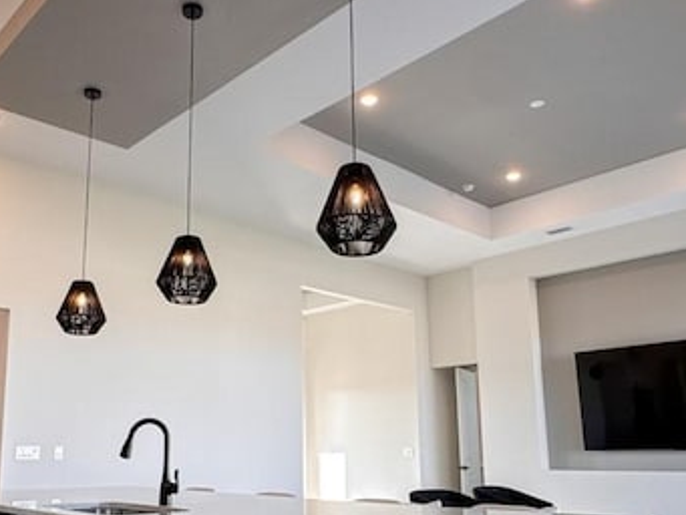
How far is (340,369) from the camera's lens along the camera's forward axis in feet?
32.0

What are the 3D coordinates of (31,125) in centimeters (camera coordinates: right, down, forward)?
(-235, -98, 485)

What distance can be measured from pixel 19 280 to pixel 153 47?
2.76 m

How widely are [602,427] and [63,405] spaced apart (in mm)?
5610

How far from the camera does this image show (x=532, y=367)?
7.63 m

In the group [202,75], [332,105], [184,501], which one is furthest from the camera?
[332,105]

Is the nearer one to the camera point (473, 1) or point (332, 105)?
point (473, 1)

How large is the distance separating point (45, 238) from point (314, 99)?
104 inches

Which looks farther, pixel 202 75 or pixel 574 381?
pixel 574 381

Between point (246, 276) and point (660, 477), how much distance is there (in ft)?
15.2

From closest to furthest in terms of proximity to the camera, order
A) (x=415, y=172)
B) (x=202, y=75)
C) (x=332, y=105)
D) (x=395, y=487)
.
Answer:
(x=202, y=75), (x=332, y=105), (x=415, y=172), (x=395, y=487)

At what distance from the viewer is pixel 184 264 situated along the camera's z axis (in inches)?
121

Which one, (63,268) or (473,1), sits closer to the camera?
(473,1)

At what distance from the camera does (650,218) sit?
7053 mm

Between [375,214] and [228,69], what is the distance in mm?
1626

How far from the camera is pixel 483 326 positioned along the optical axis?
814 centimetres

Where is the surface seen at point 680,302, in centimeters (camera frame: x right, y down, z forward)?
(350, 51, 714)

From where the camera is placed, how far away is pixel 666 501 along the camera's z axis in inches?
254

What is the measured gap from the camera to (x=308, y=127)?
5.67 m

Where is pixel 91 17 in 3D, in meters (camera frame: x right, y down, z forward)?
(-1.20, -1.12, 3.13)

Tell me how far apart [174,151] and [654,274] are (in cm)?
526

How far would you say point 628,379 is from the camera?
7.16 metres

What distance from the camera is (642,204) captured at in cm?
662
